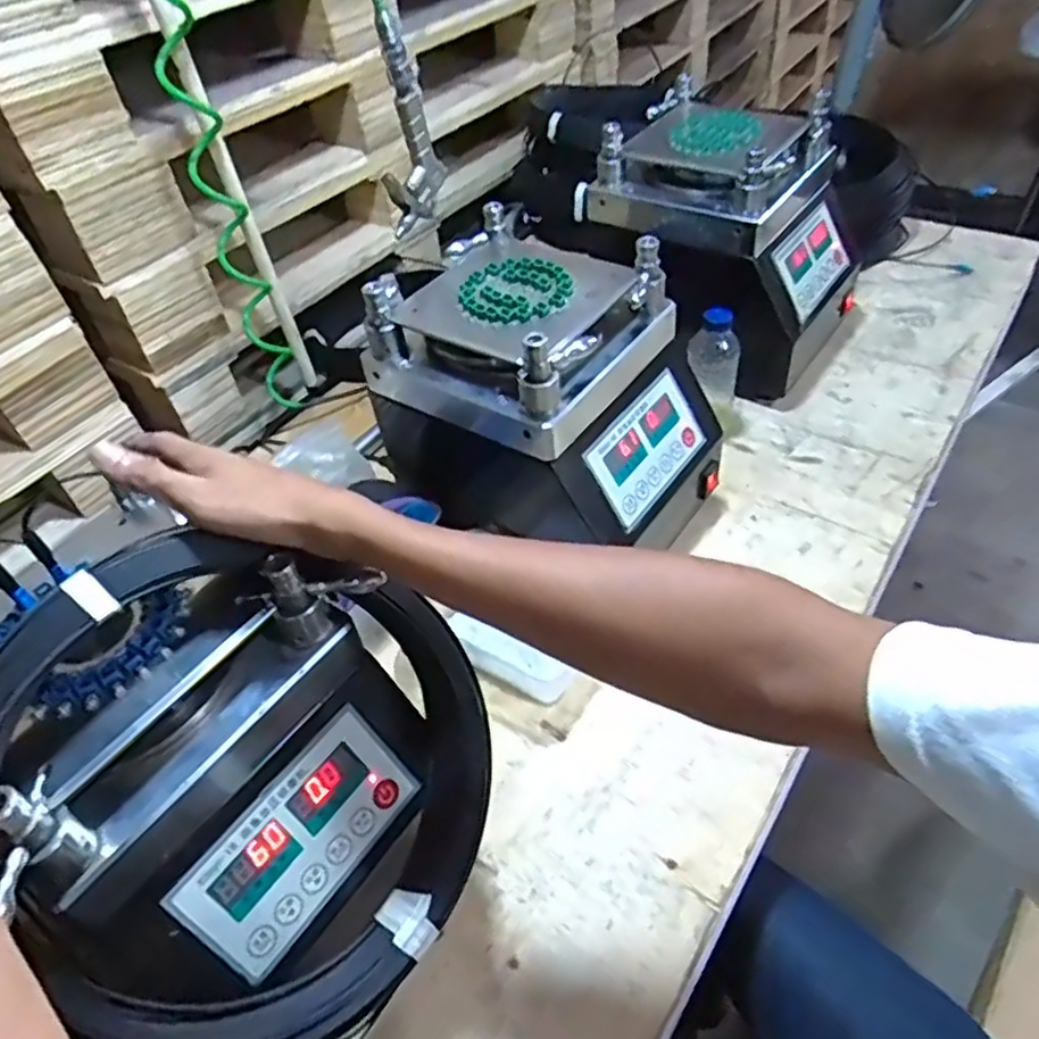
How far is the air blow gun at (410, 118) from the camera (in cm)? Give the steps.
Edges: (394, 0), (407, 239)
True size ~ 22.5 cm
Size in the image = sqrt((407 - 394)**2 + (239 - 0)**2) = 239 px
Focal length ~ 750 px
Distance = focal length * true size / size in the image = 750 * 22.5 / 239 = 70.6 cm
